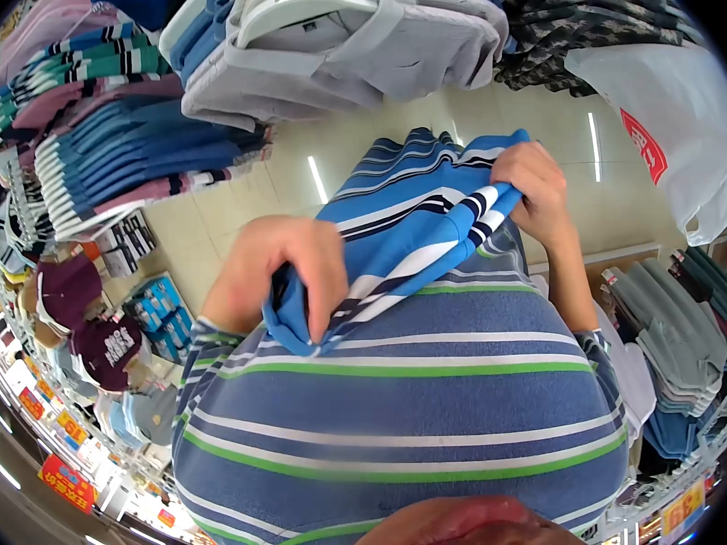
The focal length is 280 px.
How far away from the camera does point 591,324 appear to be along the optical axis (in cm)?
28.6

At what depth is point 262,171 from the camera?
1428 mm

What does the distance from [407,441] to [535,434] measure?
8.6cm

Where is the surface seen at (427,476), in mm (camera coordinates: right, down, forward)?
(39, 117, 126)

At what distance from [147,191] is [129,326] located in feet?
5.282

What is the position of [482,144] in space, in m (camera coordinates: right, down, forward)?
(0.169, -0.180, 0.338)

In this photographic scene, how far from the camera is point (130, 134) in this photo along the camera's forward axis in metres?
0.347

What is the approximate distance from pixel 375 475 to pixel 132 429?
228.3 centimetres

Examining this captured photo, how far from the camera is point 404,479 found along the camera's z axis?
0.417 feet

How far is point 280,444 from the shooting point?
15.4 centimetres

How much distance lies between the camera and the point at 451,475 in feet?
0.408

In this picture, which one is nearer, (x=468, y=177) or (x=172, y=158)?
(x=468, y=177)

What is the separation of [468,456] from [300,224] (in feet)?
0.640

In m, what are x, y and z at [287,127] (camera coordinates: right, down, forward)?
(-0.329, -0.649, 1.090)

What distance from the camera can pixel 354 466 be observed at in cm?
13.6

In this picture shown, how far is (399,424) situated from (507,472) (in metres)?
0.079

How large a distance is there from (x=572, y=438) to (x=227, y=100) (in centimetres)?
53.0

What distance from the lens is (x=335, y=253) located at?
0.693ft

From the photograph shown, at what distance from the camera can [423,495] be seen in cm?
11.6
